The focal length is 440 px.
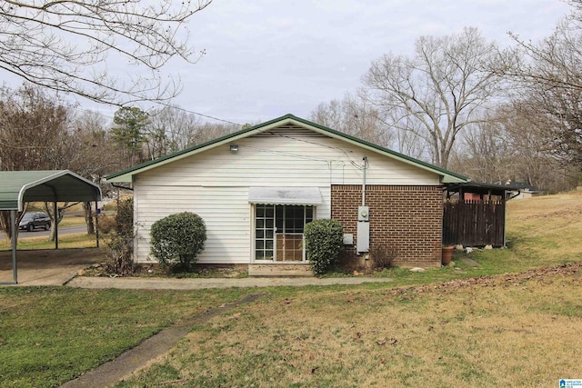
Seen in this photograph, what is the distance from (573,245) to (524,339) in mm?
14444

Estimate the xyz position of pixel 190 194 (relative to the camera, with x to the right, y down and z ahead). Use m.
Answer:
(-2.96, 0.00, 12.91)

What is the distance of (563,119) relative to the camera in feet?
29.3

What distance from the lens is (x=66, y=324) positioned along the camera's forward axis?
7.62 meters

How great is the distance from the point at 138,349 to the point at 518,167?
65497mm

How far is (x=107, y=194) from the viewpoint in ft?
97.1

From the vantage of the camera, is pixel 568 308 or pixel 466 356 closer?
pixel 466 356

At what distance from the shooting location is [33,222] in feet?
120

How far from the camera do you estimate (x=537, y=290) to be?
7.93 metres

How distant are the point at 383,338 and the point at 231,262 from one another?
765 centimetres

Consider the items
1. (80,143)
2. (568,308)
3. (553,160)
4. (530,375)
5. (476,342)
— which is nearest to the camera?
(530,375)

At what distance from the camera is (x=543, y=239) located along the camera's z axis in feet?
63.0

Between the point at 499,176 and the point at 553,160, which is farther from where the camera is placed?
the point at 499,176

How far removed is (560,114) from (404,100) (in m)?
37.6

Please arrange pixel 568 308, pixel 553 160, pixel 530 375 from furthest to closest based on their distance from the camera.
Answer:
1. pixel 553 160
2. pixel 568 308
3. pixel 530 375

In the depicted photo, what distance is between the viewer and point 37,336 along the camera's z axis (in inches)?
271

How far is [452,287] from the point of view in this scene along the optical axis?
352 inches

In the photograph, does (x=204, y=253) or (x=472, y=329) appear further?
(x=204, y=253)

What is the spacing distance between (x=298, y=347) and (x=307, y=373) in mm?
864

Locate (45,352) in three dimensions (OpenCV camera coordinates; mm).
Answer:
(-3367, 2174, 6012)

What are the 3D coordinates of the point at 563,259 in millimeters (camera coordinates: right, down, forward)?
(9428, 2266, 15148)

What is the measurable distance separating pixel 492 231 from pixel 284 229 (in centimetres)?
977

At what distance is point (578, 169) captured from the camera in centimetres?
1052
